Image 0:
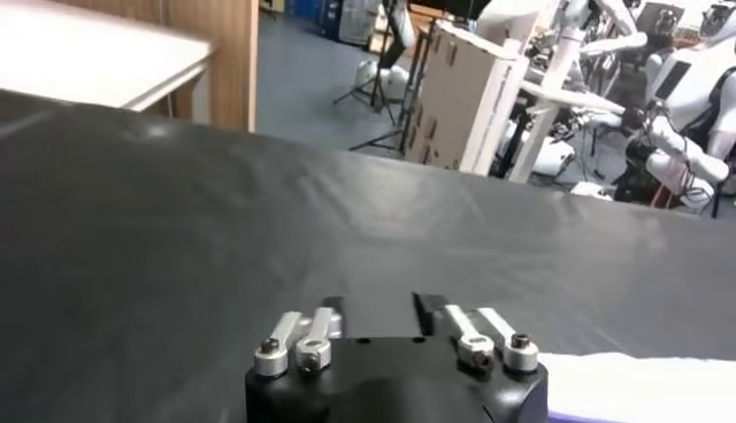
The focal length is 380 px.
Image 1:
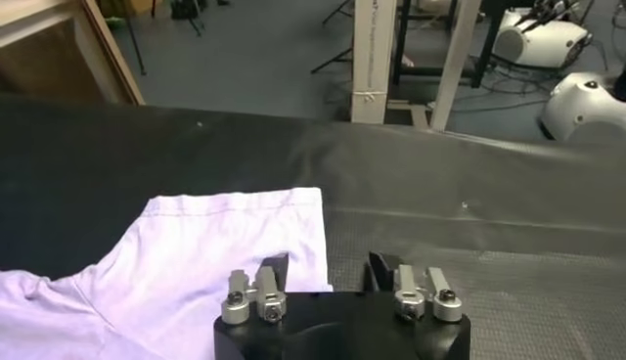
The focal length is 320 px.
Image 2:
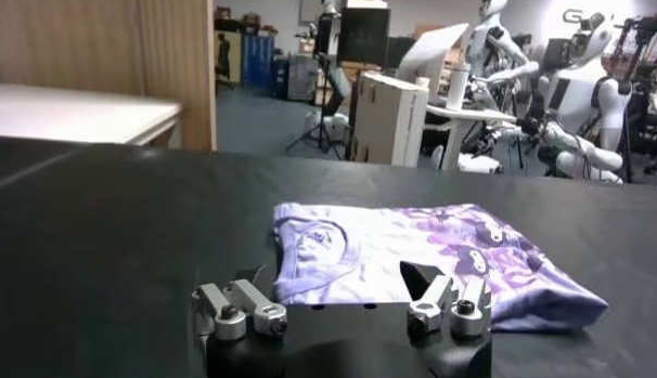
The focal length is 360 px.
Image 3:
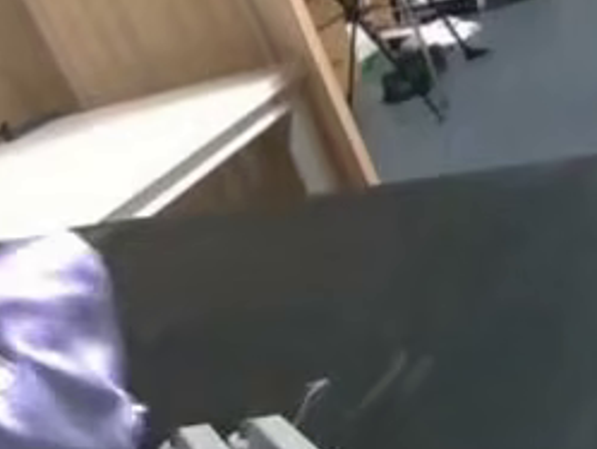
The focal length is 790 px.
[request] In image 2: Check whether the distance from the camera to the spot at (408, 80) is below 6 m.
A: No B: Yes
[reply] B
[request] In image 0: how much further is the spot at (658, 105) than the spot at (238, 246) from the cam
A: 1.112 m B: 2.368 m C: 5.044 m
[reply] A
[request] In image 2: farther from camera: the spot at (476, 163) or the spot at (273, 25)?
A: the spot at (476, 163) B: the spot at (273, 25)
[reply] B
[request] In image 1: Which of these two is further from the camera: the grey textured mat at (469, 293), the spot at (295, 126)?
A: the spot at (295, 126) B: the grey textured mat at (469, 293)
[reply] A
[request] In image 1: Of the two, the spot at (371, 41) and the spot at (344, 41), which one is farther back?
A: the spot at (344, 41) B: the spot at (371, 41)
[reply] A
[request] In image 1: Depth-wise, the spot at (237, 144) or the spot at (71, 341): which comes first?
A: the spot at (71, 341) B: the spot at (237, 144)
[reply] A
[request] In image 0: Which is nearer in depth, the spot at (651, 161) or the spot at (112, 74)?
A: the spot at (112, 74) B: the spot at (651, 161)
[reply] A
